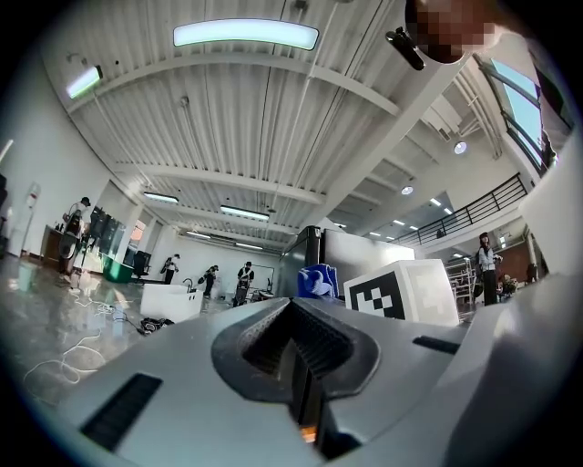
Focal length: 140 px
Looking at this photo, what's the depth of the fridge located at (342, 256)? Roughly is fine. 1 ft.
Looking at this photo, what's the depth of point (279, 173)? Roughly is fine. 8 ft.
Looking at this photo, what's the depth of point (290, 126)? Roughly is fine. 5 ft.
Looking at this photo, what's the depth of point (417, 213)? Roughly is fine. 14 ft.
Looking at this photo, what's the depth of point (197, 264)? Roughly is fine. 14 ft.
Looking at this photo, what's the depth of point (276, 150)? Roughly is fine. 6 ft.
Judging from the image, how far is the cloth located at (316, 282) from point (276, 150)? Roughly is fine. 7 ft.
